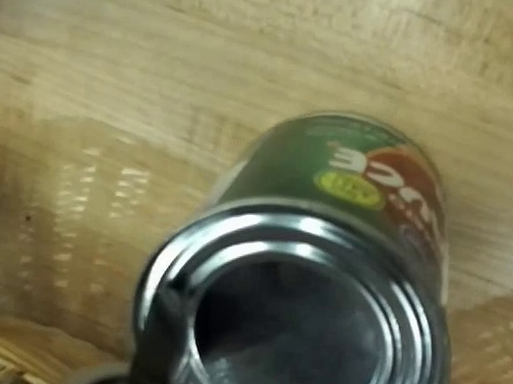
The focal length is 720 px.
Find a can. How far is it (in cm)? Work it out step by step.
Location: (303, 268)
Edge pixels: (190, 222), (448, 346)
Apparent size = sqrt((448 - 190)^2 + (346 - 222)^2) = 286 px
Physical size ≈ 5.6 cm
Depth = focal length * physical size / apparent size = 720 * 5.6 / 286 = 14.1 cm
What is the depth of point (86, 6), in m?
0.21
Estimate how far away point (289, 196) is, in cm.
14.2
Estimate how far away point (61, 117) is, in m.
0.23
